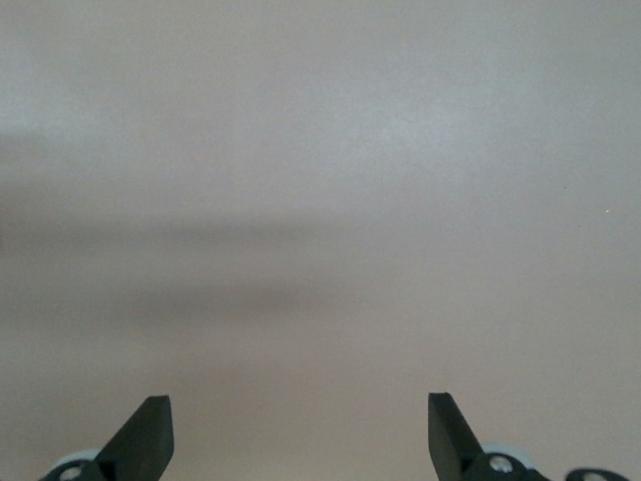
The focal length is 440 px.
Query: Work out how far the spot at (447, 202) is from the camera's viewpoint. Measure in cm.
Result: 57.2 cm.
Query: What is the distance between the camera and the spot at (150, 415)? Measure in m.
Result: 0.141 m.
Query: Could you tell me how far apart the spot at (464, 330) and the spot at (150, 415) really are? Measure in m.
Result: 0.530 m.
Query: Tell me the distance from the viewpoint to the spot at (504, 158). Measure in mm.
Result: 559 mm.
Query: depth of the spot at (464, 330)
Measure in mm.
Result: 600 mm.
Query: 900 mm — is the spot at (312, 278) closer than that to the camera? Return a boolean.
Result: True
